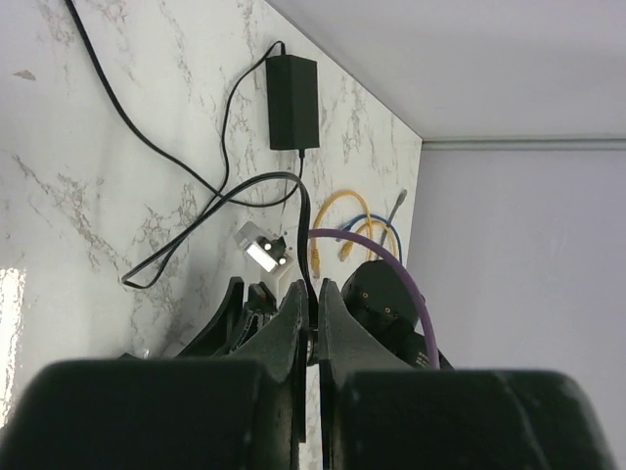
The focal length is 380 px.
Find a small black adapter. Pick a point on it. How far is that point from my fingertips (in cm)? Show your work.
Where the fingertips would meet: at (314, 284), depth ≈ 14.9 cm
Small black adapter: at (291, 75), depth ≈ 42.6 cm
Ahead = object depth - fingertip depth = 42.6 - 14.9 = 27.7 cm
Right of the fingertips ≈ -2.8 cm
Down from the fingertips ≈ -19.8 cm
Distance = √(ahead² + right² + down²) = √(27.7² + (-2.8)² + (-19.8)²) = 34.2 cm
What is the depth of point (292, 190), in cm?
49.9
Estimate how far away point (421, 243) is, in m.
0.99
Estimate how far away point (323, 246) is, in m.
0.60
